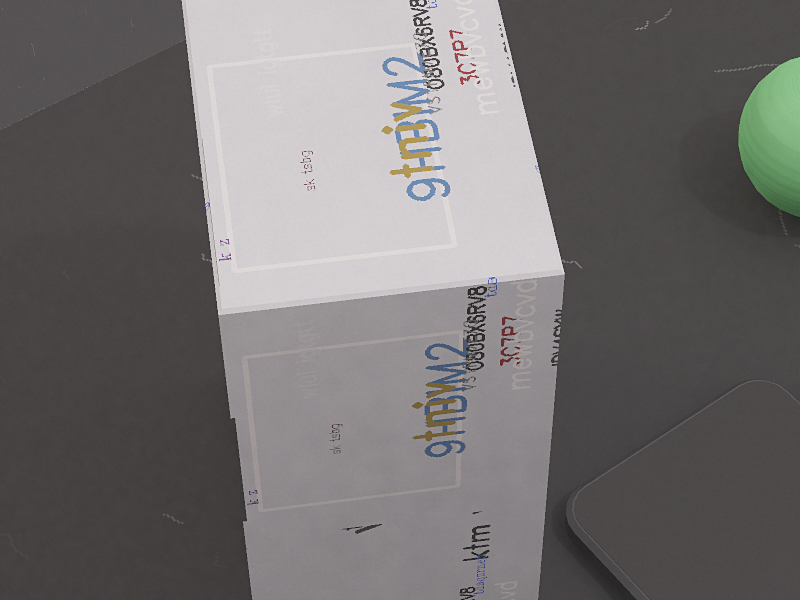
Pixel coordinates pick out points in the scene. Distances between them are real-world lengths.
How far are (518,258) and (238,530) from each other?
0.16m

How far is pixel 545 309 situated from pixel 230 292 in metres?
0.06

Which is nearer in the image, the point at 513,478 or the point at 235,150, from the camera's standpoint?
the point at 235,150

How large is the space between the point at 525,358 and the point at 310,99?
0.07 m

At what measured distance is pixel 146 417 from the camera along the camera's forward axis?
58.1 cm

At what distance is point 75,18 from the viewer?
5.206 feet

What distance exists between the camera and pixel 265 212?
433 millimetres

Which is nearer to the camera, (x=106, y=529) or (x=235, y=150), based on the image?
(x=235, y=150)

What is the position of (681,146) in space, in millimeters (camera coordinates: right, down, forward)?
(82, -45, 640)

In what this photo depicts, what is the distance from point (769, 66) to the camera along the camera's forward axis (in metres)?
0.66

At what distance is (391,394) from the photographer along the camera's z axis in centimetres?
44.7

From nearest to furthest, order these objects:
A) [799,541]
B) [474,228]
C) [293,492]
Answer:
1. [474,228]
2. [293,492]
3. [799,541]

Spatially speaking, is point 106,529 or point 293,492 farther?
point 106,529

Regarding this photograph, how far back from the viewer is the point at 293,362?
0.43 metres

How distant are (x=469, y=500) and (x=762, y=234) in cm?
17.4

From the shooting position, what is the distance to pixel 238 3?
18.48 inches

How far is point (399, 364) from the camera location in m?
0.44

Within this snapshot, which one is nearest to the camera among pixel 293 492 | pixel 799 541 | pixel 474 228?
pixel 474 228

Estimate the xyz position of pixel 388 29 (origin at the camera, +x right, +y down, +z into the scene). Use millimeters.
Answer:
(-2, -57, 464)

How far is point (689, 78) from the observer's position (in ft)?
2.15

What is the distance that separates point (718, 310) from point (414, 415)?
0.17m

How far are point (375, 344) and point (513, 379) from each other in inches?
1.31

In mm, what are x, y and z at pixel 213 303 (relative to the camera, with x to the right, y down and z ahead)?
(-52, 1, 605)
